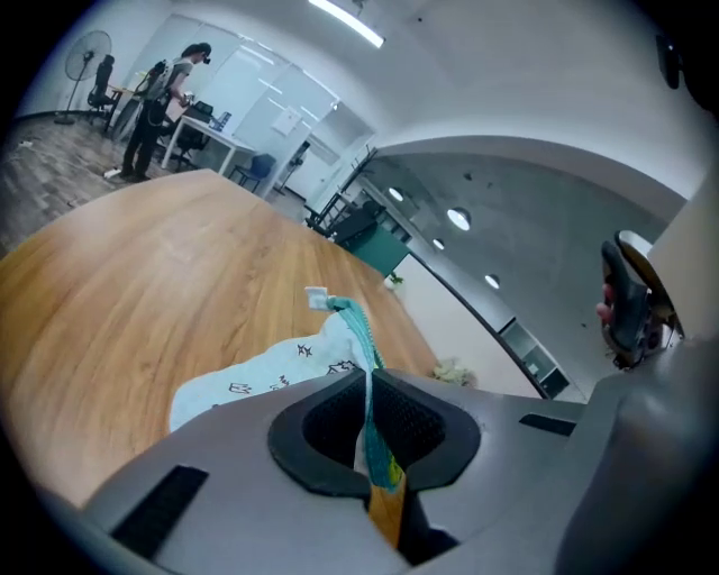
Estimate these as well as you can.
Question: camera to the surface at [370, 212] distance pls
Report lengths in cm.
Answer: It's 155.5 cm away.

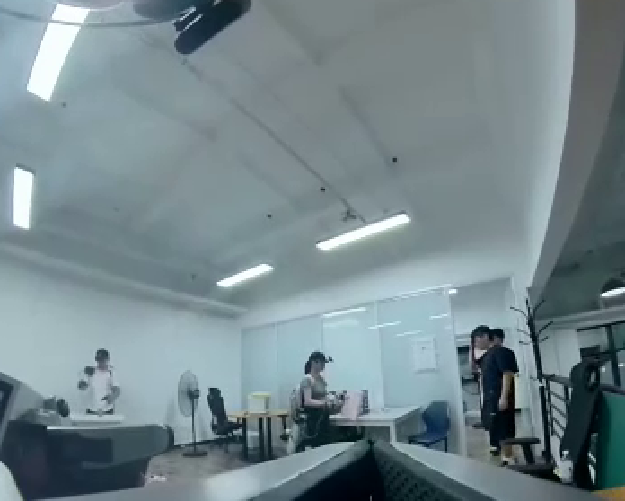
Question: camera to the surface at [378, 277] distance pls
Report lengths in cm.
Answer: It's 430.2 cm away.

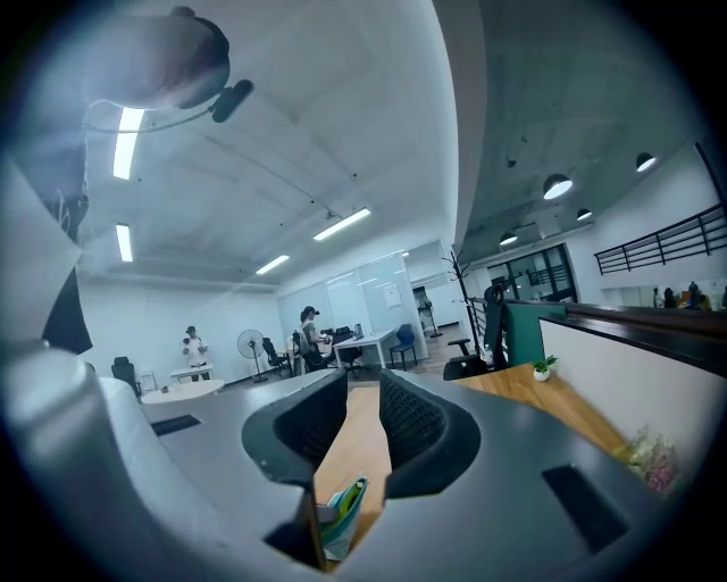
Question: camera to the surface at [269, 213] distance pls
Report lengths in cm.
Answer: It's 335.2 cm away.

